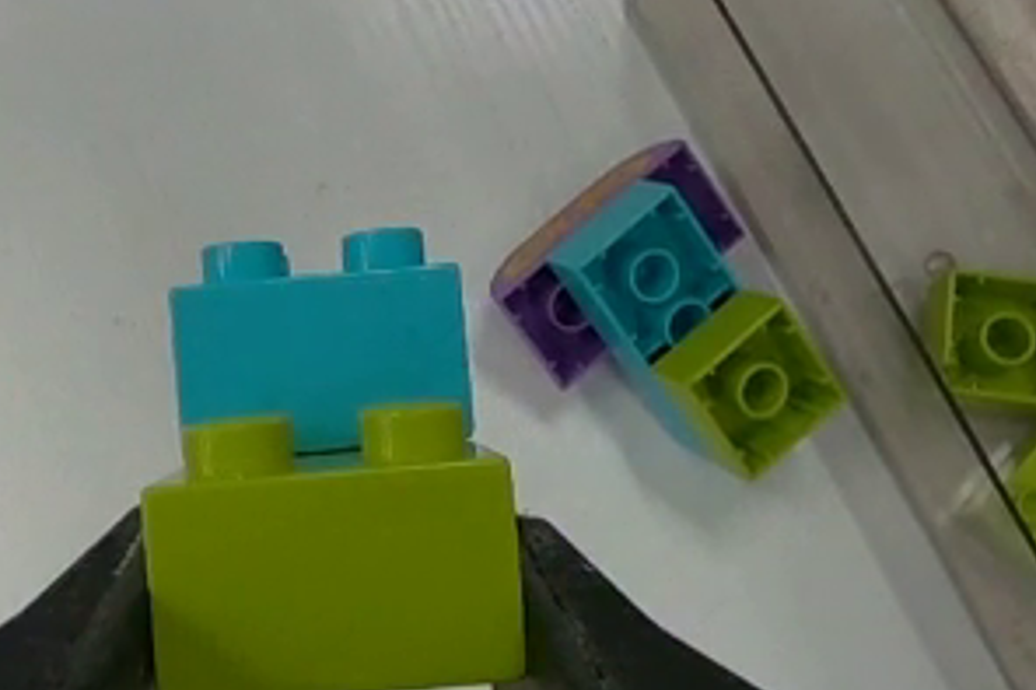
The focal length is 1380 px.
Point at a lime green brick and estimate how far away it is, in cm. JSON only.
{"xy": [337, 572], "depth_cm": 11.6}
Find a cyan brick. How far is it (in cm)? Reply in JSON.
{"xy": [267, 337], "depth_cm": 14.7}
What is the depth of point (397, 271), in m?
0.15
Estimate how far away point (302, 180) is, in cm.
38.6
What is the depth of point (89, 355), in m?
0.38
